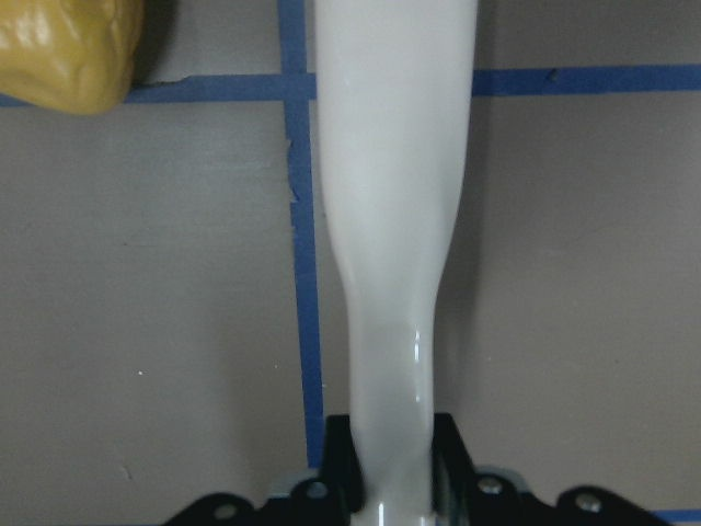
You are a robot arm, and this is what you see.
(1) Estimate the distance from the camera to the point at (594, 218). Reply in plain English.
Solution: In this image, the depth of the point at (594, 218) is roughly 219 millimeters.
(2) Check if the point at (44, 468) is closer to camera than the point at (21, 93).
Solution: Nope.
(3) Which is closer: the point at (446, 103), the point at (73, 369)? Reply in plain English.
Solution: In the depth comparison of the point at (446, 103) and the point at (73, 369), the closer one is the point at (446, 103).
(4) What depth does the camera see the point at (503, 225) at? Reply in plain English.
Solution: In this image, the depth of the point at (503, 225) is roughly 220 millimeters.
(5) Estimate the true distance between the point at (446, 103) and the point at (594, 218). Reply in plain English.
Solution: The estimated distance from the point at (594, 218) to the point at (446, 103) is 126 millimeters.
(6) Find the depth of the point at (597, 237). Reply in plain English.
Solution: As far as I can tell, the point at (597, 237) is 223 millimeters from the camera.
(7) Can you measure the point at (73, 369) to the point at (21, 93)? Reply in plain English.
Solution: The distance from the point at (73, 369) to the point at (21, 93) is 135 millimeters.
